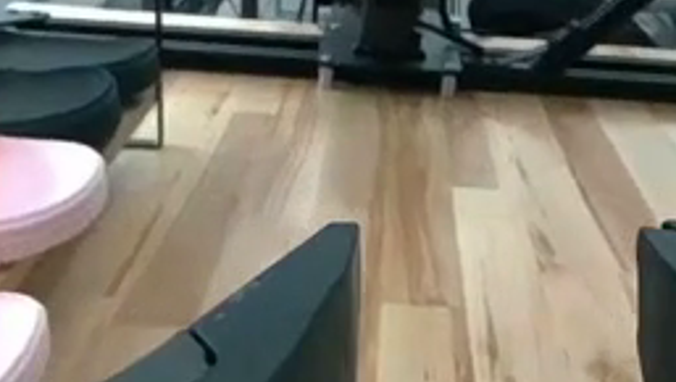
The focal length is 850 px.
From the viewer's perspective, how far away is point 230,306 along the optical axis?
8.4cm

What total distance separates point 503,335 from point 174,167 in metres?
0.267

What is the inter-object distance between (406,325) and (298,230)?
111mm

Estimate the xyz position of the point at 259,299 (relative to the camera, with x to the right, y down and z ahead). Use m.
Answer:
(-0.007, 0.010, 0.085)

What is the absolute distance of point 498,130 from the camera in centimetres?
67.0

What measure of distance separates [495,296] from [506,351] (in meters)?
0.051

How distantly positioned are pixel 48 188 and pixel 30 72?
163 mm

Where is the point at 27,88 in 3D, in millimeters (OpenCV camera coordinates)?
(-171, -58, 491)

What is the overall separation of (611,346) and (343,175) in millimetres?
231

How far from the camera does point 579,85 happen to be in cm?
74.5

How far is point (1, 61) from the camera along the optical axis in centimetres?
53.5

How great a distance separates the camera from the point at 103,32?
32.15 inches

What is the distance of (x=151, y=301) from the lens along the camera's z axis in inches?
17.26

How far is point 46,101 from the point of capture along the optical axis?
47.4 cm

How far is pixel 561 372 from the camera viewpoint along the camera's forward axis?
1.280 feet

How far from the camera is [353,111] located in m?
0.694

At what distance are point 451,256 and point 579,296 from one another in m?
0.076

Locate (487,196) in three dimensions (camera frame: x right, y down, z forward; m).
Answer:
(0.100, 0.003, 0.558)
